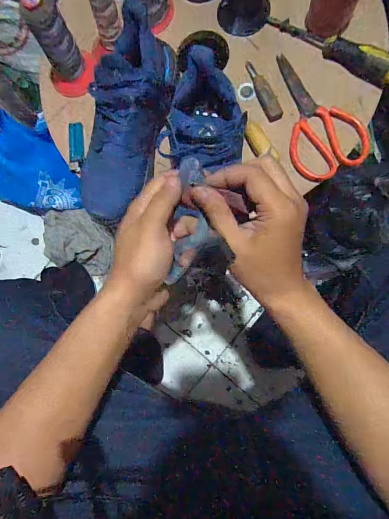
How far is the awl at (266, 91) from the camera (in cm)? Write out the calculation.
Endpoints: (249, 61), (277, 120)
Actual span ≈ 10.0 cm
Span in pixels = √((277 − 249)² + (120 − 61)²) = 65 px
Focal length ≈ 330 px
Distance from the camera = focal length × actual span / span in pixels = 330 × 10.0 / 65 = 50.8 cm
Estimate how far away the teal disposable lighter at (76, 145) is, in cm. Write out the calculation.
Endpoints: (75, 122), (77, 173)
Actual span ≈ 8.4 cm
Span in pixels = √((77 − 75)² + (173 − 122)²) = 51 px
Distance from the camera = focal length × actual span / span in pixels = 330 × 8.4 / 51 = 54.4 cm
